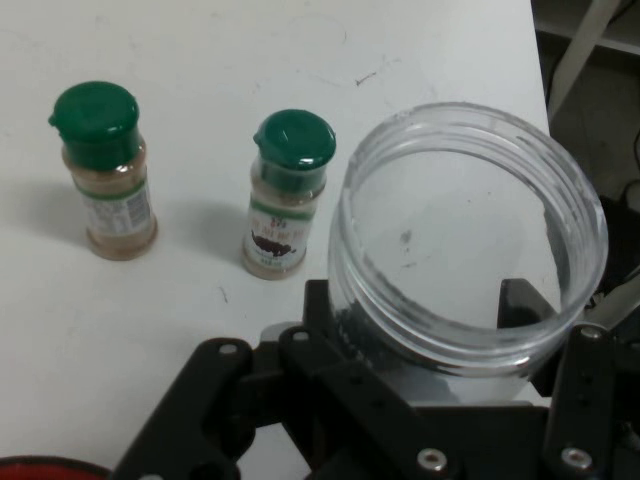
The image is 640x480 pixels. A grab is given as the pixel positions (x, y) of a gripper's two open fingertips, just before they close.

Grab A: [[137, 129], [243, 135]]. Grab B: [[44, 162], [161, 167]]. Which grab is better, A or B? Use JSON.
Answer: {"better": "B", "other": "finger_hits_object"}

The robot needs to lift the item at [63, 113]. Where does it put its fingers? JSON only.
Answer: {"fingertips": [[37, 164], [169, 145]]}

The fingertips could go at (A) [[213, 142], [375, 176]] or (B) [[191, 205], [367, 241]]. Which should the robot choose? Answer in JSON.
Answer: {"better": "A", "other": "slips"}

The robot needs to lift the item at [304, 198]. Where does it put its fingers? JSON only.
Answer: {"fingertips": [[227, 167], [349, 187]]}

